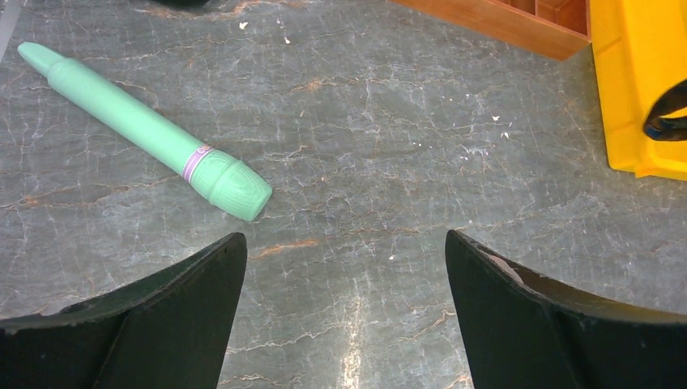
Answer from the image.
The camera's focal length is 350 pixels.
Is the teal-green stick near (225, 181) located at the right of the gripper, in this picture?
no
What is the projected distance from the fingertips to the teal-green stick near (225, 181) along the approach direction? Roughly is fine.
0.11m
